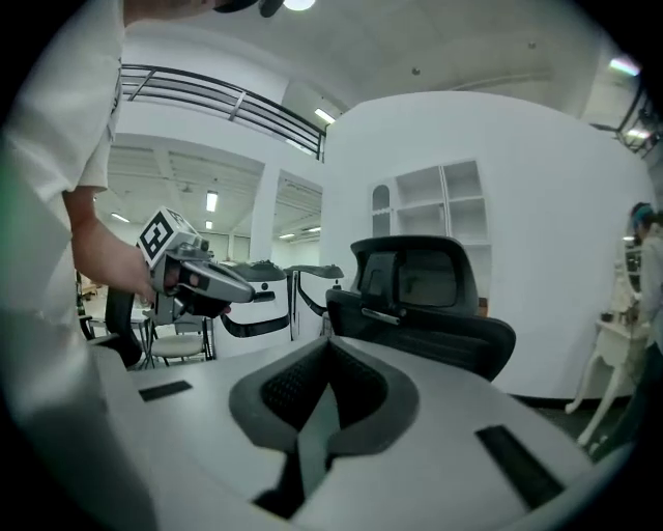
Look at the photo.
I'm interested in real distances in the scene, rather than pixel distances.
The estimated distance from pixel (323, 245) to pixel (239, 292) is 2.15 m.
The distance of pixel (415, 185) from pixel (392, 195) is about 0.28 m.
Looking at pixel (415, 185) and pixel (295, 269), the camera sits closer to pixel (415, 185).
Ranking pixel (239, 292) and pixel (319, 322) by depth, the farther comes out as pixel (319, 322).
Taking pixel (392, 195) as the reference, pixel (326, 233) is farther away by 0.98 m.
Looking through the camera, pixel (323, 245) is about 2.33 m away.
